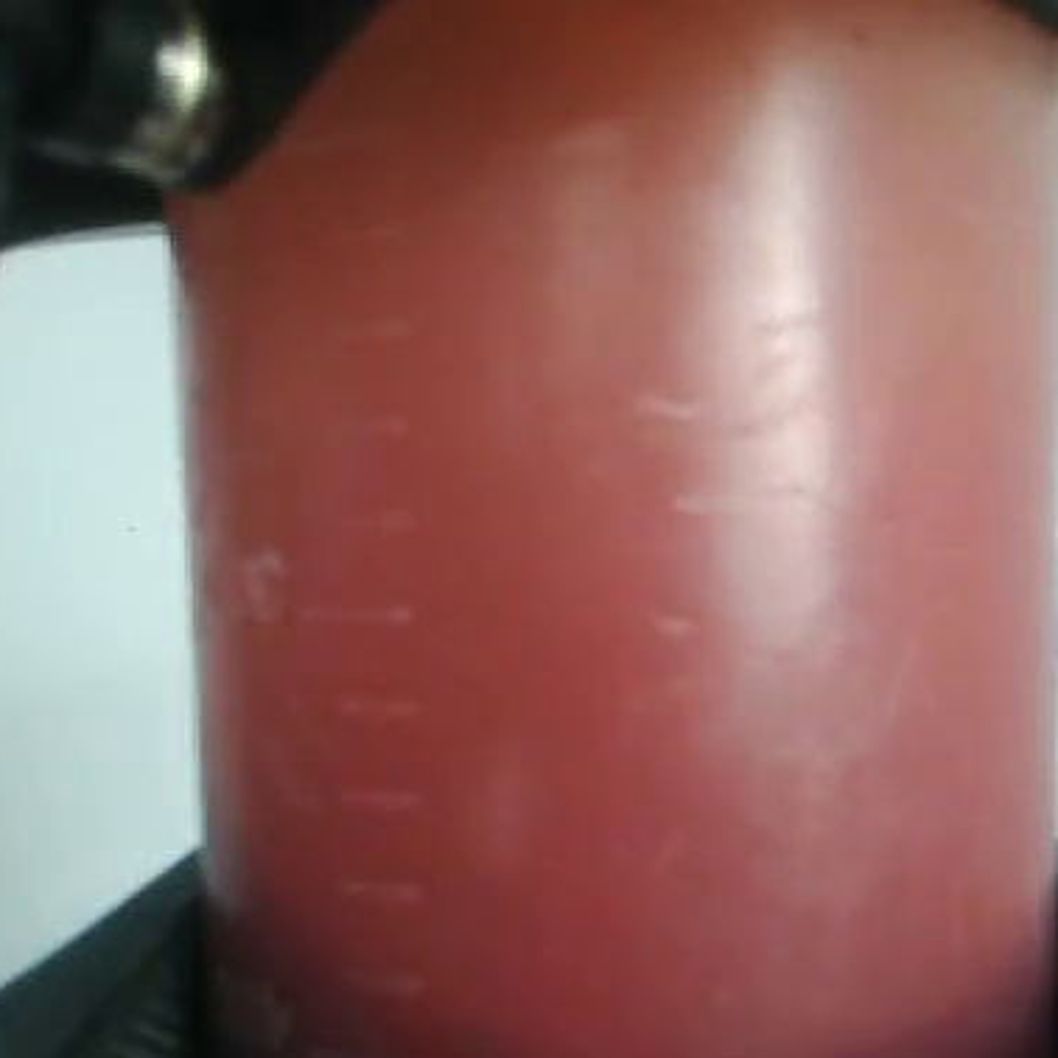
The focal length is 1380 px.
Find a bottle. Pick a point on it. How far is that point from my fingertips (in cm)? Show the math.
Where the fingertips would meet: pixel (625, 1004), depth ~ 12.0 cm
Bottle: pixel (611, 698), depth ~ 7.8 cm
Forward = object depth - fingertip depth = 7.8 - 12.0 = -4.2 cm
Right of the fingertips ~ -0.1 cm
Down from the fingertips ~ -2.9 cm
Total distance = sqrt(forward**2 + right**2 + down**2) = sqrt((-4.2)**2 + (-0.1)**2 + (-2.9)**2) = 5.1 cm
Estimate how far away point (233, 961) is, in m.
0.092
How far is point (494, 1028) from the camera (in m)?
0.080
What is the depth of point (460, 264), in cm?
7.9
